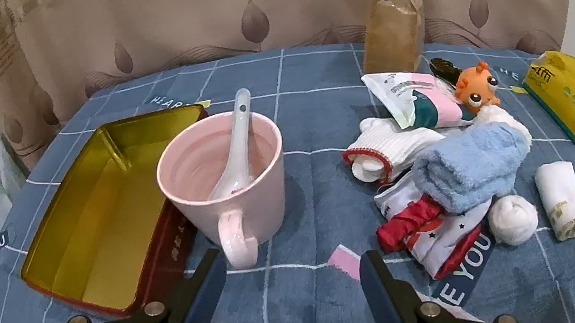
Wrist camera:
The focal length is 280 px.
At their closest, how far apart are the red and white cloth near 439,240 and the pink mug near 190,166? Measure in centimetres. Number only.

6.9

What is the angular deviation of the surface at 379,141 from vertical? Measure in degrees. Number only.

69

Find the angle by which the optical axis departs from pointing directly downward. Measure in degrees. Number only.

46

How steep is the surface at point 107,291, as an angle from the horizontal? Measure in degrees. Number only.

1

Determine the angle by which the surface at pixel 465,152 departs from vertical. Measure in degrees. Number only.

82

